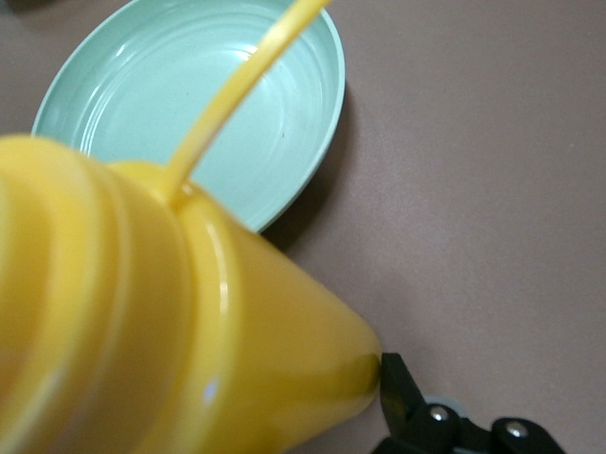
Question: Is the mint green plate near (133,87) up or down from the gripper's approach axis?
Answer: up

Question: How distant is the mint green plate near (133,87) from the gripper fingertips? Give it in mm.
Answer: approximately 206 millimeters

